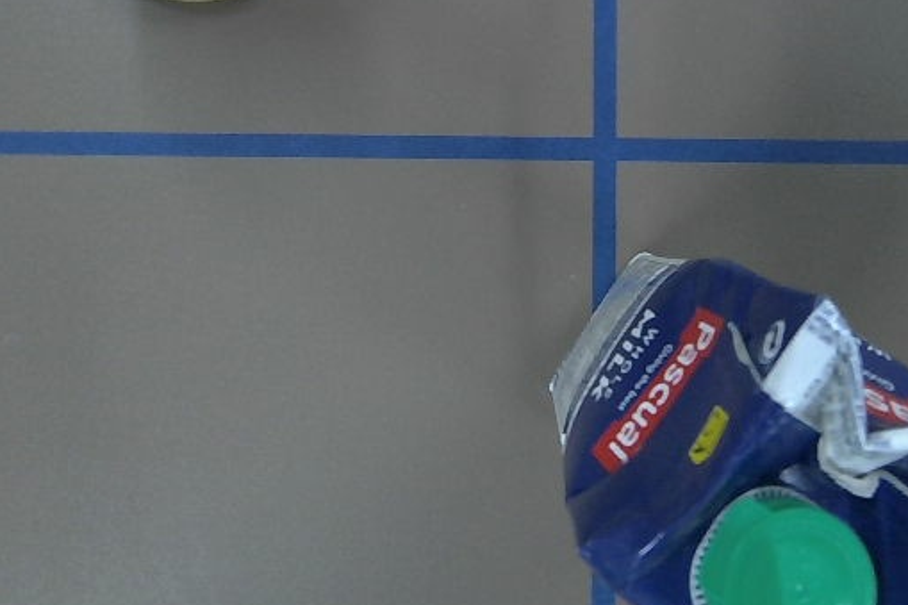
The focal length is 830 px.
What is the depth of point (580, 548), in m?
0.163
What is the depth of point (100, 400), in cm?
34.4
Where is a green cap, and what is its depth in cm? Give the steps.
Pixel: (787, 566)
Opposite edges: (696, 551), (867, 551)
Apparent span = 867 - 696 = 171 px
Actual span ≈ 3.1 cm
Depth = focal length × actual span / apparent span = 830 × 3.1 / 171 = 15.0 cm
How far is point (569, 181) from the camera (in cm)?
34.8
